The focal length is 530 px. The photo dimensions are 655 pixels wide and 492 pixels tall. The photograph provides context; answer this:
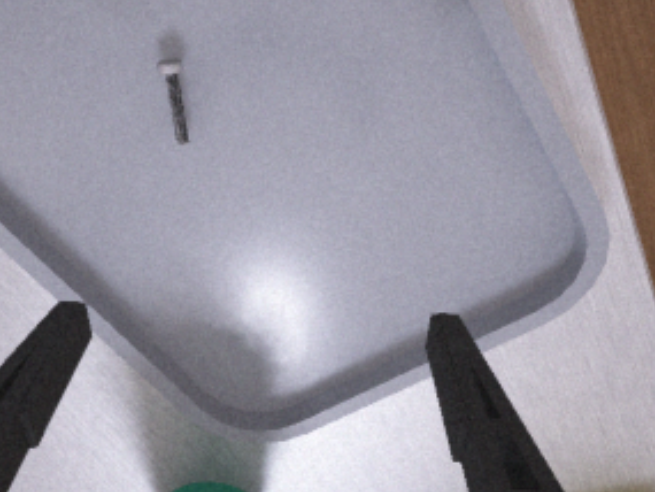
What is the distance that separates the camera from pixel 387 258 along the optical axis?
0.199 meters

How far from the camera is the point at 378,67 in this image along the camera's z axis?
15.6 centimetres

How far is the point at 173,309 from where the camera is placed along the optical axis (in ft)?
0.680

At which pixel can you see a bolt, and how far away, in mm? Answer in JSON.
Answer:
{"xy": [175, 97], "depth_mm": 153}

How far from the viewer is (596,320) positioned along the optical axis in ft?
0.742

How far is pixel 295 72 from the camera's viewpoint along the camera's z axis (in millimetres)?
155
